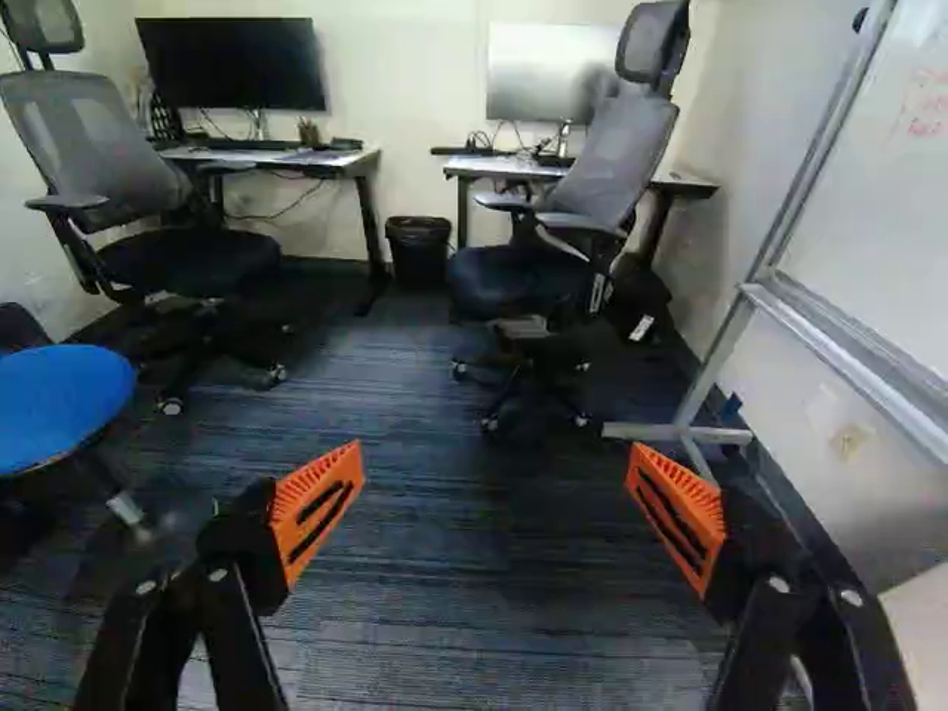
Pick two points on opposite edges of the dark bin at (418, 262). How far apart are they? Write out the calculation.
Physical size ~ 41.5 cm
Edge pixels: (418, 217), (418, 288)
Size in the image = 288 - 217 = 71 px
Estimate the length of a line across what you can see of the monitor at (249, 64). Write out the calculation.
Physical size ~ 79.7 cm
Edge pixels: (150, 64), (319, 64)
Size in the image = 319 - 150 = 169 px
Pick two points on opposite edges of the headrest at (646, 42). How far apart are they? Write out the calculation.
Physical size ~ 17.2 cm
Edge pixels: (619, 42), (686, 42)
Size in the image = 686 - 619 = 67 px
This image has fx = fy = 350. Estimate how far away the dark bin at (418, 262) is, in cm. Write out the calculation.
Distance = focal length * physical size / size in the image = 350 * 41.5 / 71 = 204.6 cm
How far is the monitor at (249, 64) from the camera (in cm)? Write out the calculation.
Distance = focal length * physical size / size in the image = 350 * 79.7 / 169 = 165.1 cm
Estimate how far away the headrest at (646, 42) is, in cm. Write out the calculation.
Distance = focal length * physical size / size in the image = 350 * 17.2 / 67 = 89.9 cm
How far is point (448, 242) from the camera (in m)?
2.179
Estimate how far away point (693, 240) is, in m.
1.765
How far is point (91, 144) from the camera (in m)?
1.086
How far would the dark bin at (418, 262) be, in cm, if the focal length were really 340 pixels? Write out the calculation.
Distance = focal length * physical size / size in the image = 340 * 41.5 / 71 = 198.7 cm
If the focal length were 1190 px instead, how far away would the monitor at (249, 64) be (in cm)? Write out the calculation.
Distance = focal length * physical size / size in the image = 1190 * 79.7 / 169 = 561.2 cm
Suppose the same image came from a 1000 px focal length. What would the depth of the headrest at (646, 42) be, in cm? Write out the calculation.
Distance = focal length * physical size / size in the image = 1000 * 17.2 / 67 = 256.7 cm
